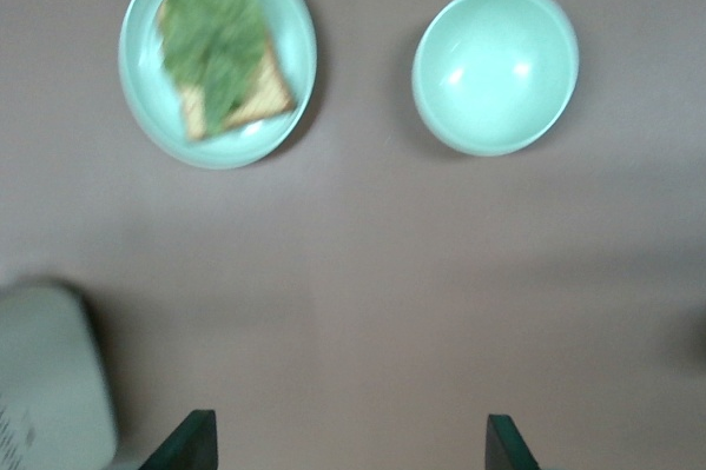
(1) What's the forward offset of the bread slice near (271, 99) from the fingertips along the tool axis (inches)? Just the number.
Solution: 11.7
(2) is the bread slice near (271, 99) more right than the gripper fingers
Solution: no
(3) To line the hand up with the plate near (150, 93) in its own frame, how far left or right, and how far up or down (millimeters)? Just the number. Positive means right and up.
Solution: (-226, 212)
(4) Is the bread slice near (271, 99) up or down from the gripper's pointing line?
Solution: up
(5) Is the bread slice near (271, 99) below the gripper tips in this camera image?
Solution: no
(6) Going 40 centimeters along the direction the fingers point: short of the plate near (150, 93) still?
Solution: no
